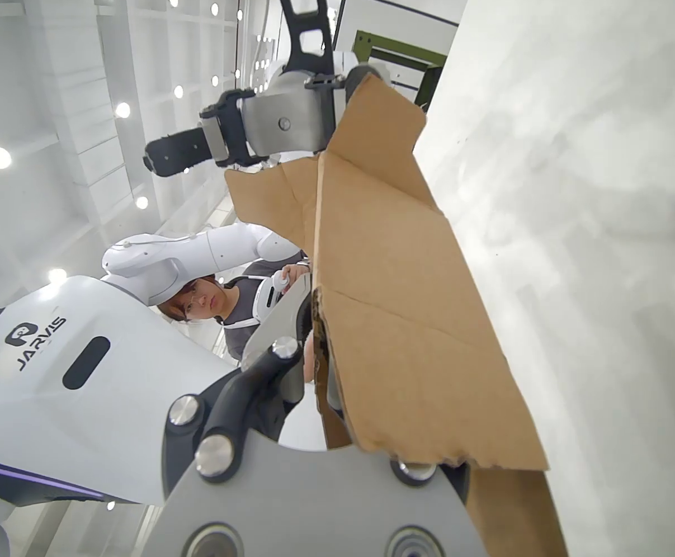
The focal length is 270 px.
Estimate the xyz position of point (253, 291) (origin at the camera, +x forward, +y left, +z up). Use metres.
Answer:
(1.001, 0.327, -0.047)

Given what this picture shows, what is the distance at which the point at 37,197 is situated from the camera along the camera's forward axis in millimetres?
3241

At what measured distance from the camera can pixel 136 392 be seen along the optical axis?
1.062ft

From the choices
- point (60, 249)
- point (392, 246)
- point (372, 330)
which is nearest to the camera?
point (372, 330)

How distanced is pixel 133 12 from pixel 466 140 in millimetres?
6055

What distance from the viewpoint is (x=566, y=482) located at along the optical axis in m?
0.174

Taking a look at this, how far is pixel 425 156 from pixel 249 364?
551 mm

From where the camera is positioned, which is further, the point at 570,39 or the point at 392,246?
the point at 570,39

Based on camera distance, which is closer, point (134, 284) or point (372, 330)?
point (372, 330)

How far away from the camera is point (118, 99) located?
156.56 inches

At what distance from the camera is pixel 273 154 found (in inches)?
7.53

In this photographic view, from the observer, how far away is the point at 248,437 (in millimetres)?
63

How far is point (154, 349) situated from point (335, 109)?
393mm

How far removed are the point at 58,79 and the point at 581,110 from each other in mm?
5539

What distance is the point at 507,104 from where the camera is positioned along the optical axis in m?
0.298

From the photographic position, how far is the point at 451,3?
80.89 inches

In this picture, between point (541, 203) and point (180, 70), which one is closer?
point (541, 203)

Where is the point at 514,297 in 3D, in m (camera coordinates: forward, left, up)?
(0.256, -0.169, -0.018)

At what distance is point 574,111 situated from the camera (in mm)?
210

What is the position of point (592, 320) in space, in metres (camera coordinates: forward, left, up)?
(0.179, -0.177, -0.029)

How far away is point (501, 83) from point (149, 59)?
6.181m

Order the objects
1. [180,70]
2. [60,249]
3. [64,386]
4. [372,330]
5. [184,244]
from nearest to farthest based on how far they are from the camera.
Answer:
[372,330], [64,386], [184,244], [60,249], [180,70]

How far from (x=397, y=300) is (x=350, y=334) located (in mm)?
26
